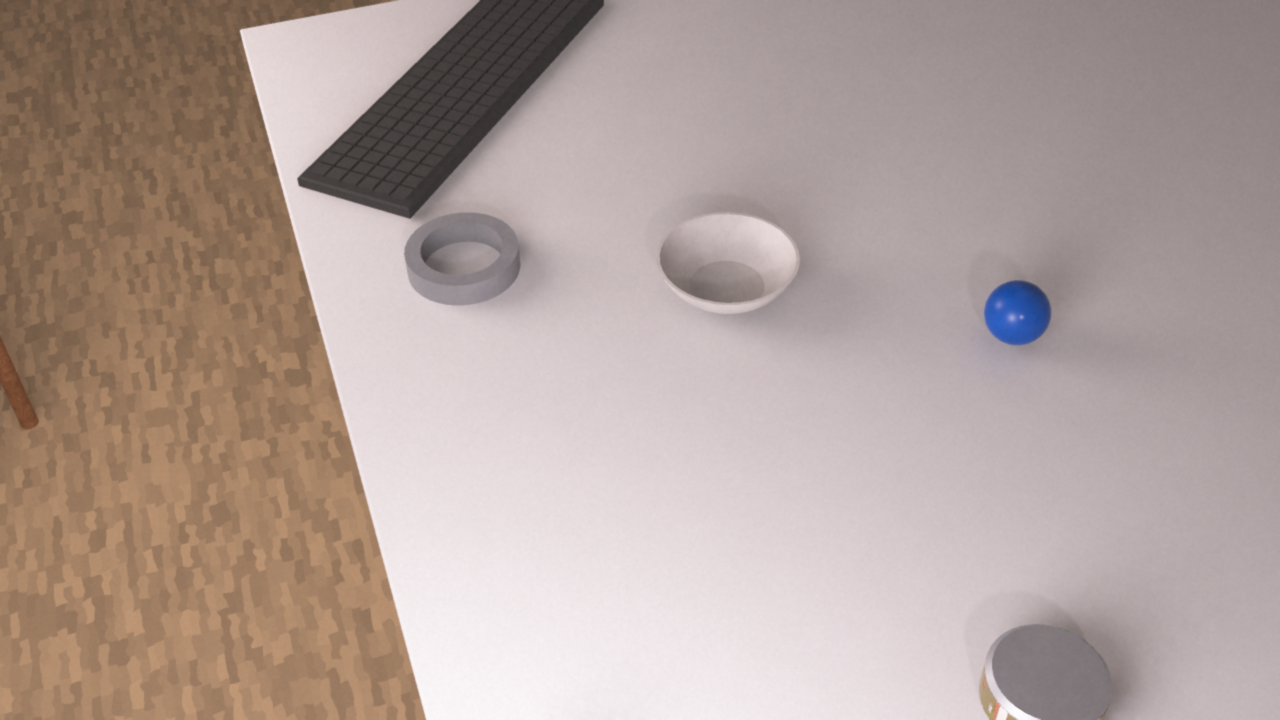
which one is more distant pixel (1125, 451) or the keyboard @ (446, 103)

The keyboard @ (446, 103)

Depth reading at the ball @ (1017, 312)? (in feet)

3.9 ft

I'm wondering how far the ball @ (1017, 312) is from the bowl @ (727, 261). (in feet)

0.9 ft

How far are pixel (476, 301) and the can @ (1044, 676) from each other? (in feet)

2.0 ft

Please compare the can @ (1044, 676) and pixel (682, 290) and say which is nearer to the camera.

The can @ (1044, 676)

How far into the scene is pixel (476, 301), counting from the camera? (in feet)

4.2 ft

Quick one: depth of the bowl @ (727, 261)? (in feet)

4.3 ft

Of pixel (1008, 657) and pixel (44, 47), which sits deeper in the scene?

Pixel (44, 47)

